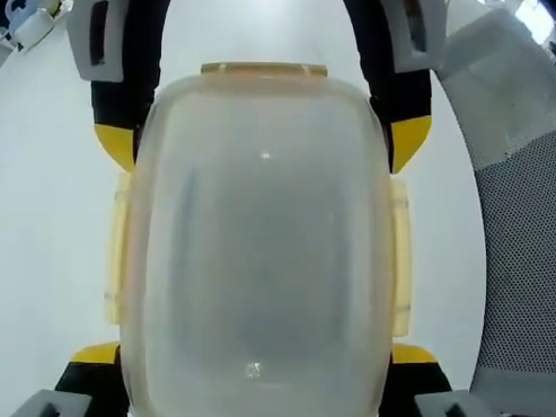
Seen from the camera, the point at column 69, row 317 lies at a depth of 12.6 cm.
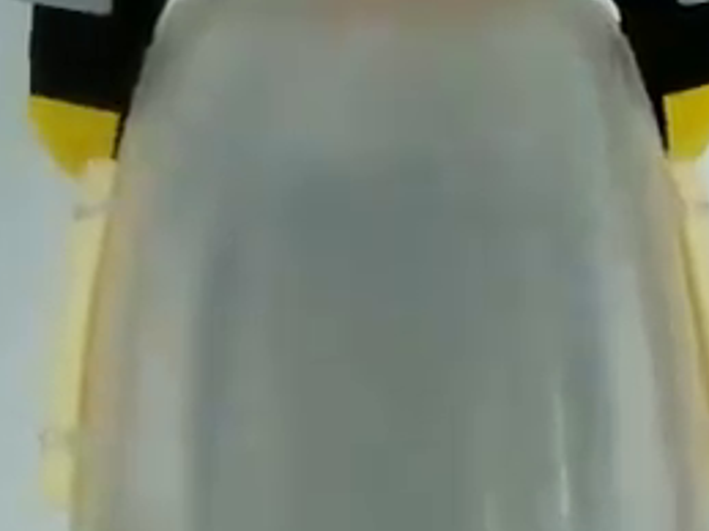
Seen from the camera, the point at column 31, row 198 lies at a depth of 18.3 cm.
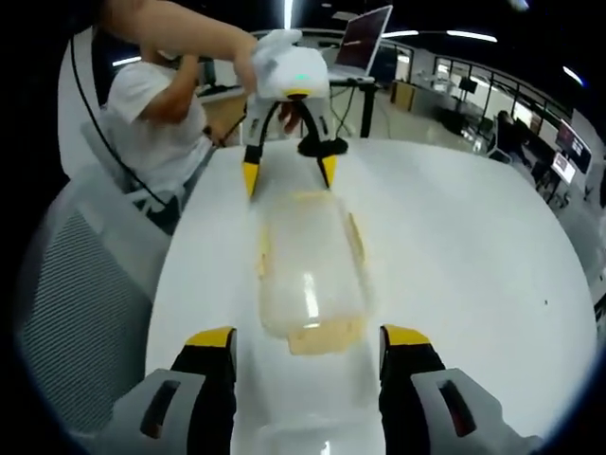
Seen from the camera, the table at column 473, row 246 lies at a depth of 22.3 cm.
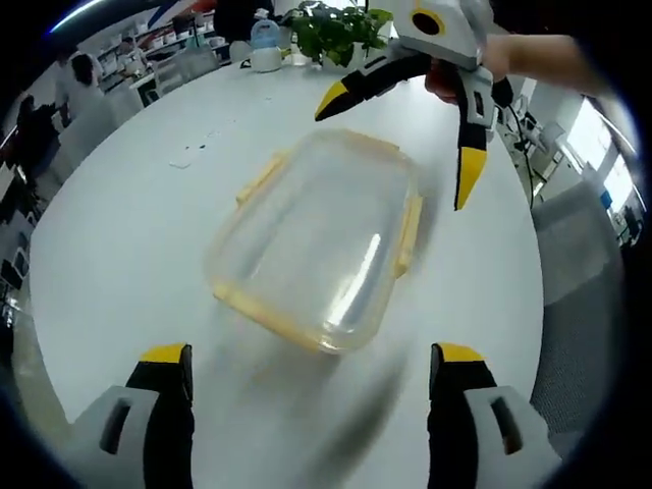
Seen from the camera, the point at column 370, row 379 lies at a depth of 14.6 cm.
